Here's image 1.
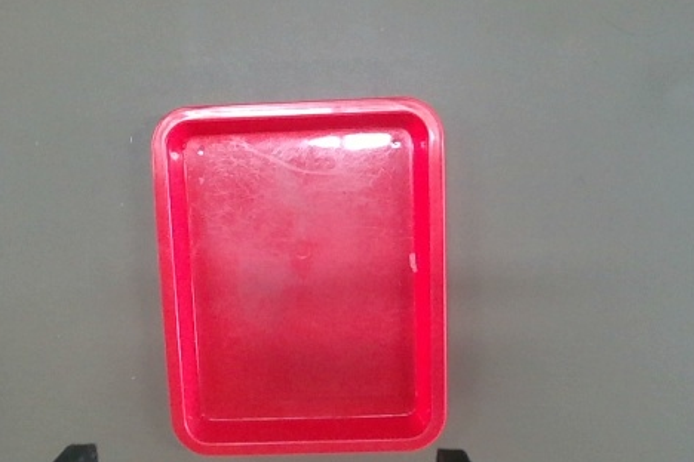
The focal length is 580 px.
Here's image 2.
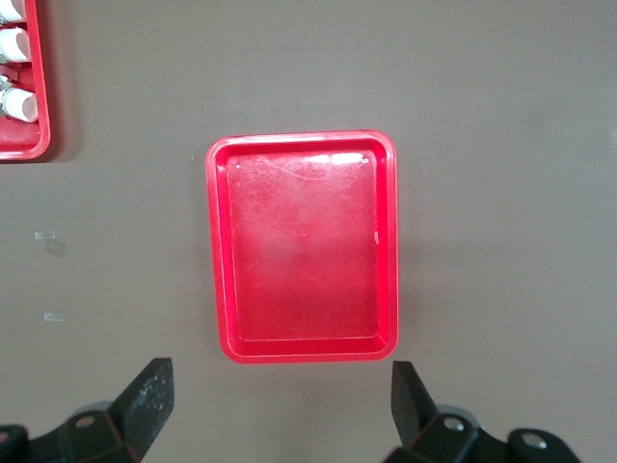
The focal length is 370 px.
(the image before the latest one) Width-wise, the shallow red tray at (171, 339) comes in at 10.5 in.
